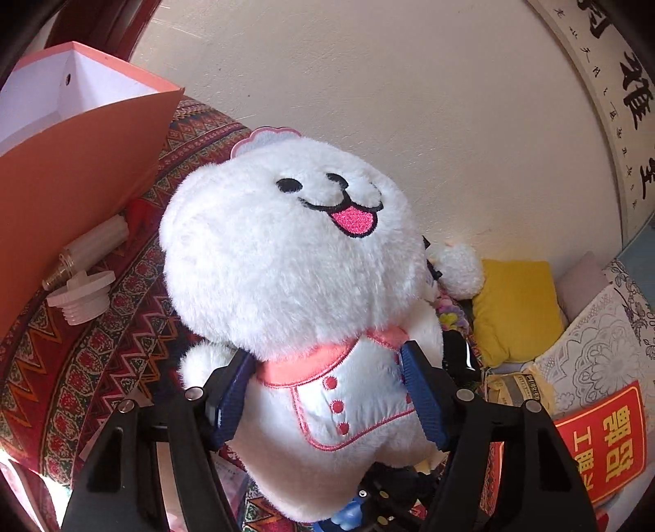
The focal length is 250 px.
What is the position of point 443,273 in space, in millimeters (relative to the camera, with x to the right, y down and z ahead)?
(319, -7, 643)

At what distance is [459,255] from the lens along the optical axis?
2.049 feet

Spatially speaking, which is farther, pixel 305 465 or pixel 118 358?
pixel 118 358

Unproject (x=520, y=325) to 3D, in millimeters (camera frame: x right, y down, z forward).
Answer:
(575, 149, 575)

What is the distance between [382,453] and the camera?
8.8 cm

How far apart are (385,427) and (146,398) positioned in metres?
0.175

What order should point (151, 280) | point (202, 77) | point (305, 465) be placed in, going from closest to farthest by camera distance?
1. point (305, 465)
2. point (151, 280)
3. point (202, 77)

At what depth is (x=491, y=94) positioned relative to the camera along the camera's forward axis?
38.7 cm

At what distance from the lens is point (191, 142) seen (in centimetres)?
34.2

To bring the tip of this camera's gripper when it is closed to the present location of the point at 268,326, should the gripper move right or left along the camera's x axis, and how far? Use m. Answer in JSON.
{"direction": "left", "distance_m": 0.021}

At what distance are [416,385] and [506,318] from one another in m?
0.717

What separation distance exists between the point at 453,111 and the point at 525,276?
0.565m

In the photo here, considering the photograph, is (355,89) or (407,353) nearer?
(407,353)

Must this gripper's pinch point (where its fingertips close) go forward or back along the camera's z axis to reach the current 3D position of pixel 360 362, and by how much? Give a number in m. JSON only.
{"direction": "back", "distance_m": 0.037}

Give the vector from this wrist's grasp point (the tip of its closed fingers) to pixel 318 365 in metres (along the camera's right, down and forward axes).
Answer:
(-0.003, -0.001, -0.040)

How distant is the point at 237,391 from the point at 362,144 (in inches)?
23.67

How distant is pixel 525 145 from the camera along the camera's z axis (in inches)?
17.30

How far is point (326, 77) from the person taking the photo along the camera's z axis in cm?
44.9

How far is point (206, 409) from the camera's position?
6.5 centimetres

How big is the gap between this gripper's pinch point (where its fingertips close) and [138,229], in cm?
23.3

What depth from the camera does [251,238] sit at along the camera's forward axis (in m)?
0.090

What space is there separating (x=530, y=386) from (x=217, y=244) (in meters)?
0.815

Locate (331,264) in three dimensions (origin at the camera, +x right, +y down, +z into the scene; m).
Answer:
(0.002, -0.004, 0.091)

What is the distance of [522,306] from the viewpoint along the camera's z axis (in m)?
0.598

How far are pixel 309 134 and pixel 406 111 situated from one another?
24.2 centimetres

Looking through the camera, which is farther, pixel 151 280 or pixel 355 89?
pixel 355 89

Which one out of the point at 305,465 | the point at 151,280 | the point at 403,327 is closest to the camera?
the point at 305,465
